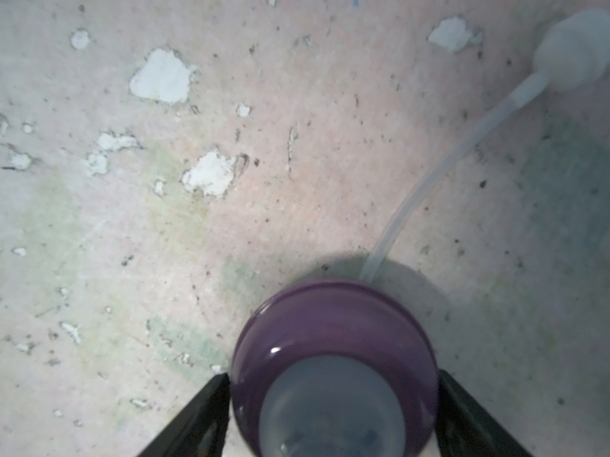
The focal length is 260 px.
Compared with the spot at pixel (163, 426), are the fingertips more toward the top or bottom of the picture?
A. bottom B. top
B.
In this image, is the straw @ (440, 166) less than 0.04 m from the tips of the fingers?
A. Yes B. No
B.
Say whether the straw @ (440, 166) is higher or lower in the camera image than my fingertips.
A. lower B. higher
B.
